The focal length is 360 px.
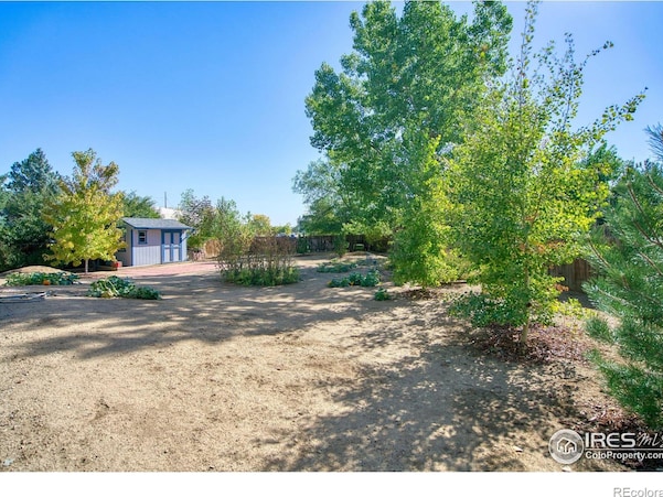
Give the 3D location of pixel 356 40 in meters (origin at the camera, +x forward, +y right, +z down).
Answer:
(13.69, 0.97, -8.00)

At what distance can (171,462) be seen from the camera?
2.28m

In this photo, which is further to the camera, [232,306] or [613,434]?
[232,306]

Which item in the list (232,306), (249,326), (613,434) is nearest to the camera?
(613,434)

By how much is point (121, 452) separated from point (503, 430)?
276cm

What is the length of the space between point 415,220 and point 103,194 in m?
16.2

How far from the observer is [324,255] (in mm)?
26702

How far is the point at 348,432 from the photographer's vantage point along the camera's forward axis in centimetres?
271

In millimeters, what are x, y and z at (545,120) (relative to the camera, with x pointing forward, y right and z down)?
(4333, 2596, -1551)

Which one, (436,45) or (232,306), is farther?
(436,45)

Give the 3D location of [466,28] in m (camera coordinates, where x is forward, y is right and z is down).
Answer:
(12.76, 4.81, -7.88)

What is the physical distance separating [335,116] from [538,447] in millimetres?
12715

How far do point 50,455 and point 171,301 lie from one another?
5.77 meters

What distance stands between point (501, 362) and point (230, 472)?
11.4 ft

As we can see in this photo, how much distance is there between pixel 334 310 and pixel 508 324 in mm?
3319

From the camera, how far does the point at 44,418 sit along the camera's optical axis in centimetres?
266

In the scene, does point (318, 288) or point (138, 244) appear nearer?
point (318, 288)

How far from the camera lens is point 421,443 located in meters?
2.58

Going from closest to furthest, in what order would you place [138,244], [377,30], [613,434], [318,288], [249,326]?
[613,434] < [249,326] < [318,288] < [377,30] < [138,244]

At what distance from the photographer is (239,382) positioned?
3506 millimetres

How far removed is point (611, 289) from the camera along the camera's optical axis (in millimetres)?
2345

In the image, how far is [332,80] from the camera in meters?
14.2

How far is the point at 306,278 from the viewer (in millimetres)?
13248
